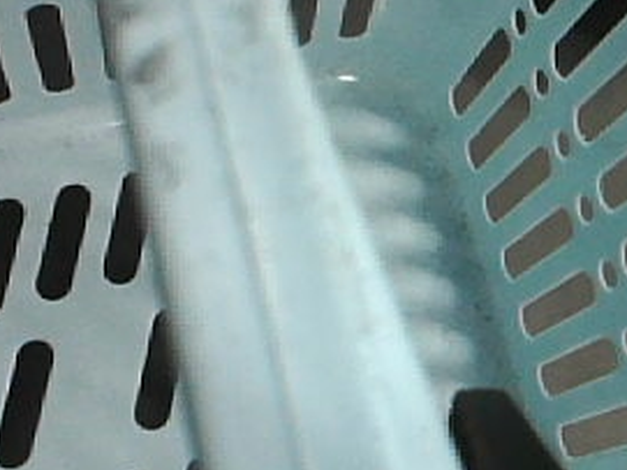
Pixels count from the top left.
| point [570, 450] camera depth | 30.4 cm |
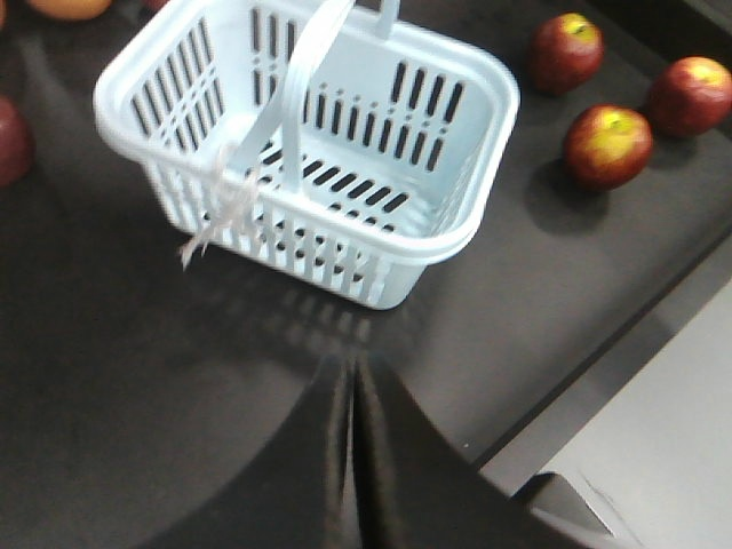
| point [124, 216] camera depth | 51.1 cm |
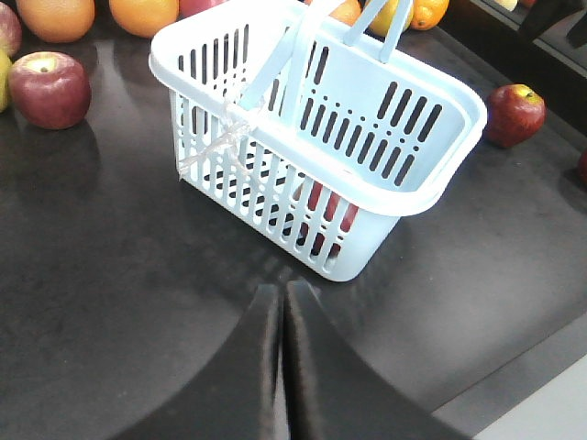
| point [358, 326] camera depth | 41.7 cm |
